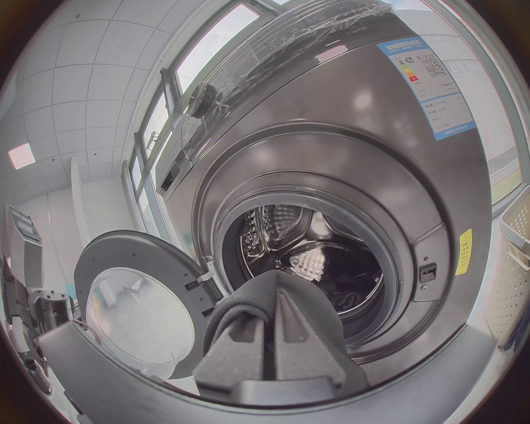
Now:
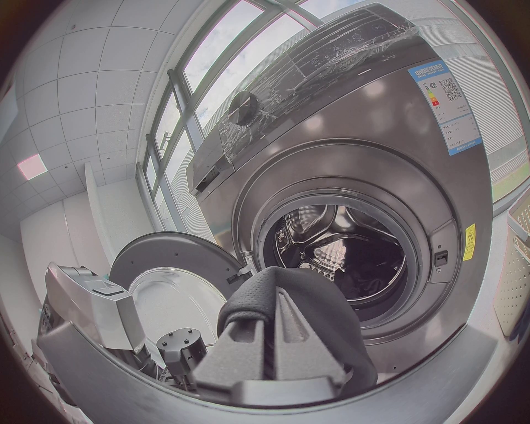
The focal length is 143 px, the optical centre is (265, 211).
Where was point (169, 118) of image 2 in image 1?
[158, 117]
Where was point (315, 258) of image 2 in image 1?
[291, 267]
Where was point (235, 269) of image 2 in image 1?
[194, 274]
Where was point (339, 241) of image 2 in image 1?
[317, 249]
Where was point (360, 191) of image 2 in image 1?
[321, 188]
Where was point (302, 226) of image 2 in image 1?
[277, 233]
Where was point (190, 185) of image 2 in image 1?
[157, 183]
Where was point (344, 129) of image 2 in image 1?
[300, 112]
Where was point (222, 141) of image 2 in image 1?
[182, 136]
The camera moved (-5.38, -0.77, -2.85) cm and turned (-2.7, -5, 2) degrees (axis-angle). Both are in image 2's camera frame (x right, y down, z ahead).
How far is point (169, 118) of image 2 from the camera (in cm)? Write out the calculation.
In image 1: (158, 117)
Lens distortion: too large to triangulate
Depth ≈ 168.6 cm
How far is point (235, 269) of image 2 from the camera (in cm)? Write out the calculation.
In image 1: (194, 274)
Lens distortion: too large to triangulate
Depth ≈ 32.8 cm
